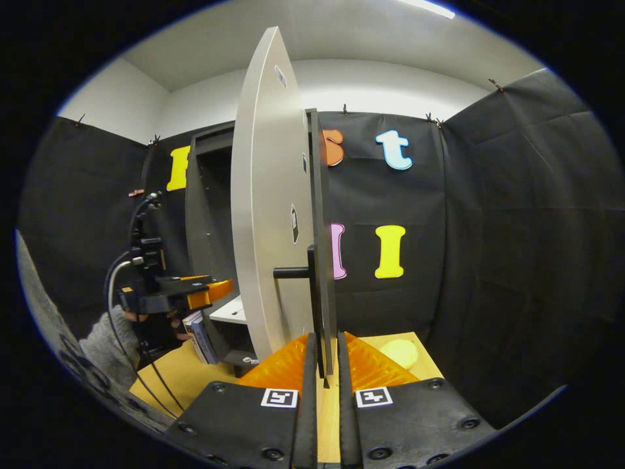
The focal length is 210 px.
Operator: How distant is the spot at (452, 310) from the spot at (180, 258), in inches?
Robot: 59
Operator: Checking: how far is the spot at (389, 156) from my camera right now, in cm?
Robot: 96
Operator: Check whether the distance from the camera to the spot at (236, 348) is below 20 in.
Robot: No.
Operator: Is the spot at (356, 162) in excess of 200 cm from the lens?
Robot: No.
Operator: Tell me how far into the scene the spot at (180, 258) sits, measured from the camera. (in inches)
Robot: 39
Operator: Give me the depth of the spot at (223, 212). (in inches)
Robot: 27
